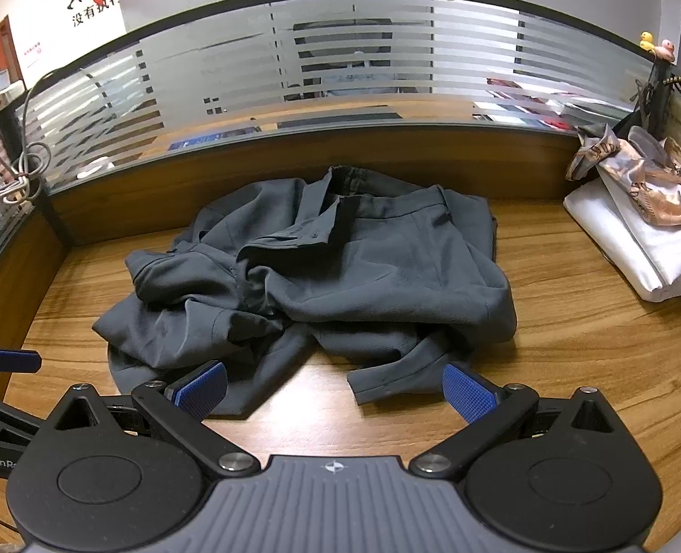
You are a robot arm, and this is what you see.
How far back from the spot at (280,476) is the spot at (282,257) along the optical axis?
a. 101.3 cm
b. 58.3 cm
c. 33.5 cm
=> c. 33.5 cm
How far back from the spot at (369,380) is the spot at (166,288) along the optical axis?
a. 4.0 cm
b. 8.0 cm
c. 5.7 cm
=> c. 5.7 cm
how far apart the spot at (166,288) and the spot at (280,476)
a. 37.1 cm
b. 20.0 cm
=> a. 37.1 cm
Next, the distance between the spot at (529,320) and the spot at (99,356).
a. 30.8 cm
b. 16.8 cm
c. 56.4 cm
d. 103.4 cm
=> c. 56.4 cm
Tell me the distance from the camera to the spot at (99,356).
a. 36.7 cm
b. 172.4 cm
c. 373.5 cm
d. 79.6 cm
=> a. 36.7 cm
Depth of the spot at (529,320) from the viewer?
a. 22.1 cm
b. 56.0 cm
c. 13.9 cm
d. 35.2 cm
=> d. 35.2 cm
